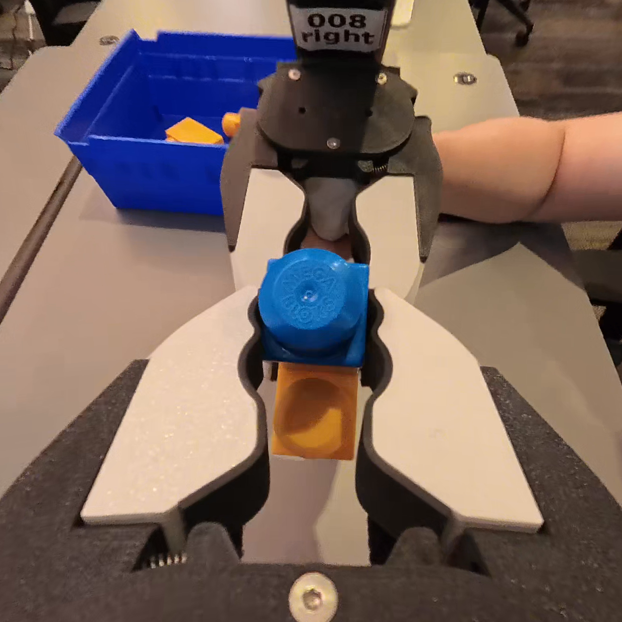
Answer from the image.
[request] Compute the depth difference, the orange block at (314, 413) minus the point at (389, 365). Give it in centimetres.
[reply] 4
[request] Quick one: depth of the point at (116, 331), in centimetres?
[reply] 39
[request] Compute the norm of the vector from the blue bin at (149, 157) to the point at (520, 441). Give it in centimetres.
[reply] 42
[request] Has the blue block at (308, 308) got more than 20cm of space between it and the camera? Reply YES or NO.
[reply] NO
[request] What distance is there between the blue block at (308, 308) and the point at (212, 517), in centimetres?
[reply] 5
[request] The blue bin at (149, 157) or the point at (393, 461): which one is nearer the camera?
[reply] point at (393, 461)
[request] Tell me the distance from the viewpoint to the point at (337, 227). Give it in centimetres.
[reply] 22
